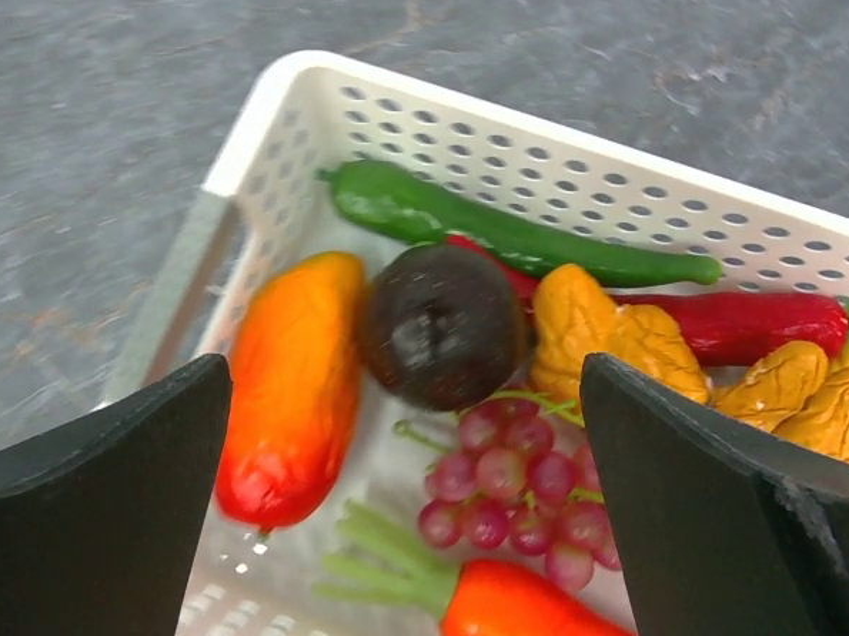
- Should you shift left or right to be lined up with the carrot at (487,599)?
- right
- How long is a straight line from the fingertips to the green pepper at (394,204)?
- approximately 13.0 centimeters
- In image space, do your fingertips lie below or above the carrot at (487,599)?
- above
